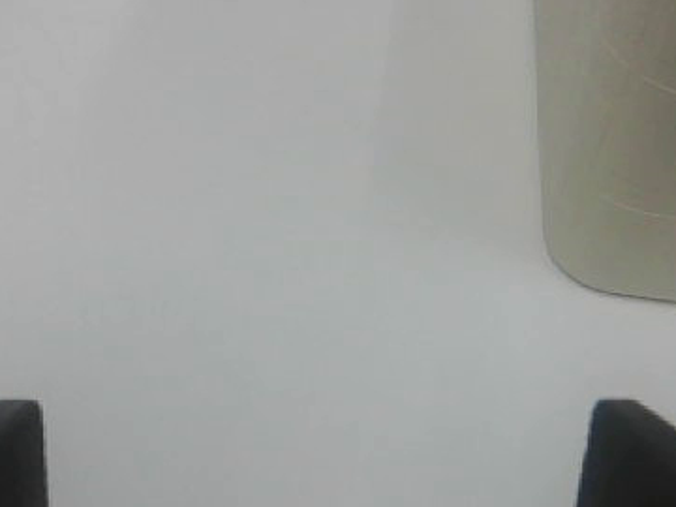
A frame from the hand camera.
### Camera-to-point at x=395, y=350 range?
Approx. 16.9 in.

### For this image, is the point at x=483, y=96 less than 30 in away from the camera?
Yes.

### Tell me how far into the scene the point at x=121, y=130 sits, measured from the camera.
Approx. 19.9 in.

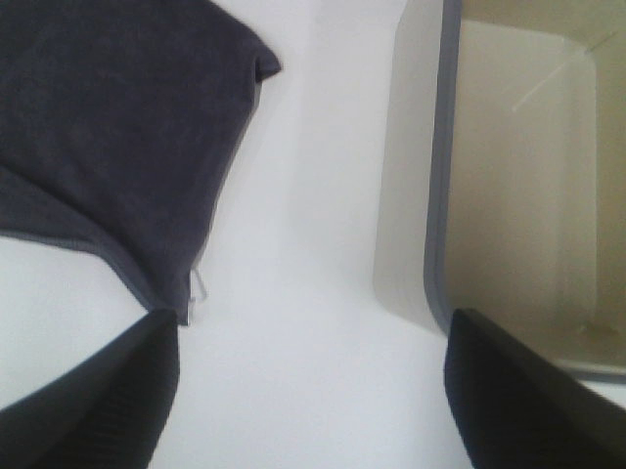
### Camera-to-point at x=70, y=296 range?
Approx. 16.3 in.

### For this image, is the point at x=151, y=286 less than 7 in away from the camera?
No.

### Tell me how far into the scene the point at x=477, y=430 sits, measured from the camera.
Approx. 4.1 in.

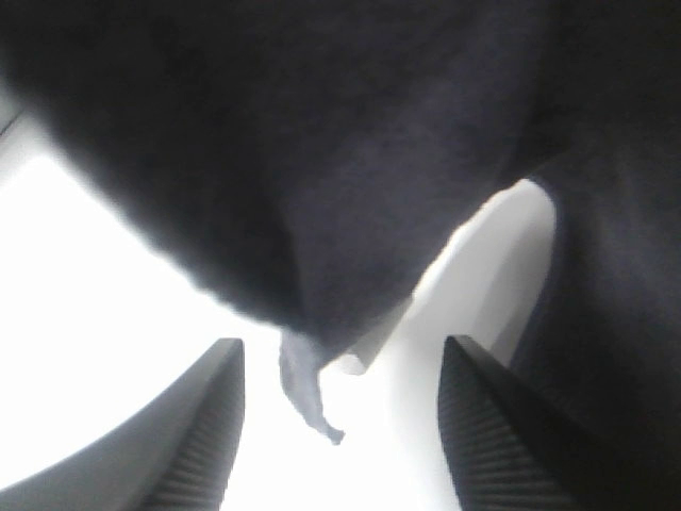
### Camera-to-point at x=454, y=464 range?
Approx. 4.3 in.

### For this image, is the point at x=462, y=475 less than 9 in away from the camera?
Yes.

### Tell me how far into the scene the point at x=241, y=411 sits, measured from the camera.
Approx. 4.6 in.

